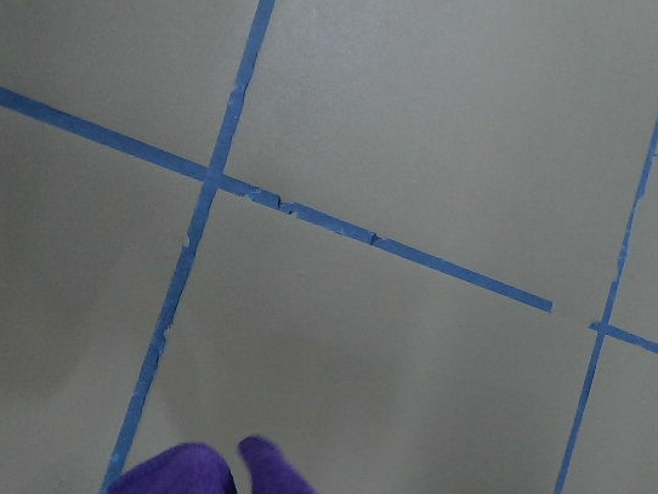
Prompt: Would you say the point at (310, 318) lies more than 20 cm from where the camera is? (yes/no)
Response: yes

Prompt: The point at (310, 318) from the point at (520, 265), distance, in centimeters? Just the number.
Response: 20.1

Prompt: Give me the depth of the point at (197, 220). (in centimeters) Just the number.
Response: 36.4

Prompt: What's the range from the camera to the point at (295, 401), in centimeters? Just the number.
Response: 40.0

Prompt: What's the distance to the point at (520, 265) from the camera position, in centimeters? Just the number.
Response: 48.8

